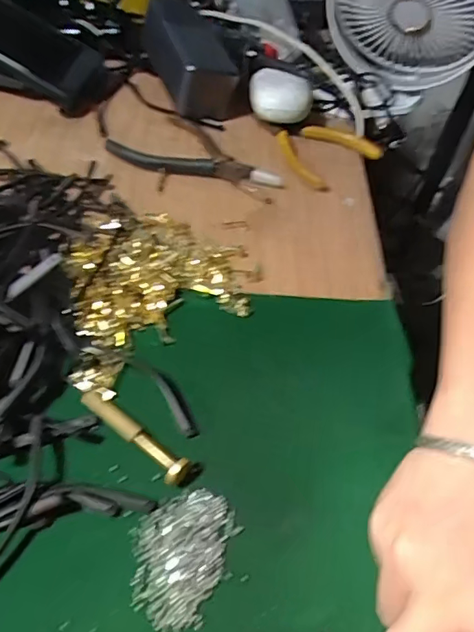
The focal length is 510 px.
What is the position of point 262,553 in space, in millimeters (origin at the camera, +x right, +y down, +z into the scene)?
(13, 117, 248)

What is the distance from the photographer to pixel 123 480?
268mm

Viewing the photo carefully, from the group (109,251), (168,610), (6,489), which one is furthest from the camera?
(109,251)

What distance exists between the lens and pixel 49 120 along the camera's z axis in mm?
472

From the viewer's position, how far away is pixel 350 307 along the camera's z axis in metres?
0.352

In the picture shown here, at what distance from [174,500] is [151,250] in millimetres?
181

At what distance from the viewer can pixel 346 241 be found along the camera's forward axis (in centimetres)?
39.5

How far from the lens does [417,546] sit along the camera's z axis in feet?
0.629

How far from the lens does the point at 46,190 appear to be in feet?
1.320

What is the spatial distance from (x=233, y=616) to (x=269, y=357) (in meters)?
0.145

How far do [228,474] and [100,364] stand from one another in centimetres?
9.9

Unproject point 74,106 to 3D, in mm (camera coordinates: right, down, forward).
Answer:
(-155, -199, 481)

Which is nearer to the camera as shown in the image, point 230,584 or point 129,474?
point 230,584

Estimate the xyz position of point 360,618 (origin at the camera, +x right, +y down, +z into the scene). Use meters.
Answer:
(0.057, 0.139, 0.232)

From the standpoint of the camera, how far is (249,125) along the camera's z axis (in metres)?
0.491

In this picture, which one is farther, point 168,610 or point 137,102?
point 137,102

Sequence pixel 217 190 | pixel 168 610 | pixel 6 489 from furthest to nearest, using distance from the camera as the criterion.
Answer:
1. pixel 217 190
2. pixel 6 489
3. pixel 168 610

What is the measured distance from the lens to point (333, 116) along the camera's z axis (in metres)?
0.508

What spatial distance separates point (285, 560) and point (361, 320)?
16.3cm

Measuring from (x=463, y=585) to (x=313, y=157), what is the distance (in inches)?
14.56

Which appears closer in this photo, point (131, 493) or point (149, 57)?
point (131, 493)

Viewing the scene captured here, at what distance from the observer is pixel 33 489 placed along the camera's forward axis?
0.253m

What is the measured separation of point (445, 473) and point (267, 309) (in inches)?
6.61
